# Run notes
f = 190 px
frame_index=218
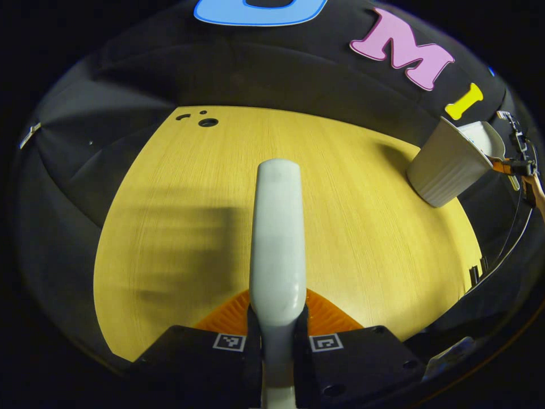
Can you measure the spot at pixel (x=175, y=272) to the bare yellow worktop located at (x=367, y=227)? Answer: 30.8 centimetres
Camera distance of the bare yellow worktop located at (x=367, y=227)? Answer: 28.5 centimetres
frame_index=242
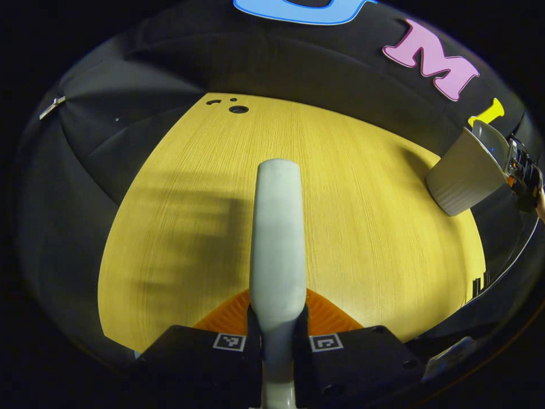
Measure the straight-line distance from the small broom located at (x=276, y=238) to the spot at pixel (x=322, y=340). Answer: 7.5 centimetres
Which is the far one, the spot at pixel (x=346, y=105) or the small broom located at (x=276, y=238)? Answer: the spot at pixel (x=346, y=105)
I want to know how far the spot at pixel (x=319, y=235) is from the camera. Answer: 24.8 centimetres
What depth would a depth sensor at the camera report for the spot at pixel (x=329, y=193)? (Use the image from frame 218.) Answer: 31.5 centimetres
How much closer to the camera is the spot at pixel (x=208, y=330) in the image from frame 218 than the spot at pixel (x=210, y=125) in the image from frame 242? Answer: 27.9 centimetres
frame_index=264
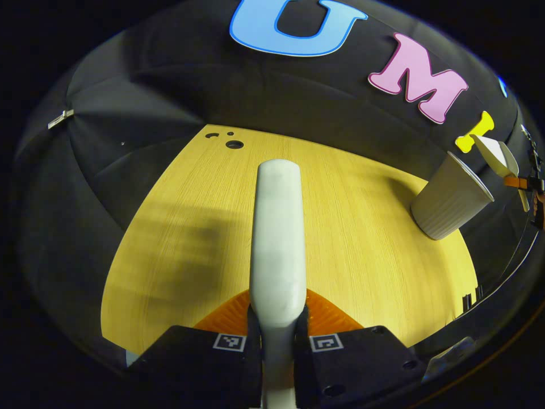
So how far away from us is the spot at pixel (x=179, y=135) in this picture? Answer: 53.4 centimetres
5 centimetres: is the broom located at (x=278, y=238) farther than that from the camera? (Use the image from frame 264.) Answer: yes
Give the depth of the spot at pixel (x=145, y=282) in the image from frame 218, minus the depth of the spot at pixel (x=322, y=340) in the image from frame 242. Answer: 11.3 centimetres
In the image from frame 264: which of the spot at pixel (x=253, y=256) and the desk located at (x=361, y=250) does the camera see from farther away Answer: the desk located at (x=361, y=250)
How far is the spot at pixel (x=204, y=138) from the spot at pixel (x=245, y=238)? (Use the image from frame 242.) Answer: 23.4 centimetres
